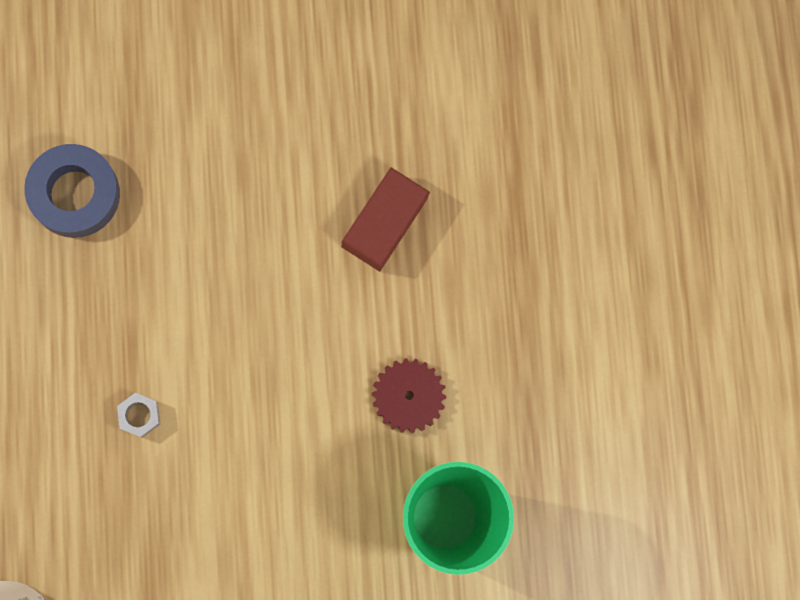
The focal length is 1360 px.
How far off is the block located at column 385, row 219 from the gear located at column 414, row 384?
A) 4.5 inches
B) 6.8 inches
C) 2.9 inches
D) 1.9 inches
Answer:
A
At what distance from the camera does the gear located at column 414, row 384 appear?
A) 21.9 inches
B) 36.3 inches
Answer:
B
How much distance separates the camera from the cup located at column 458, row 518?
A) 16.7 inches
B) 36.0 inches
Answer:
B
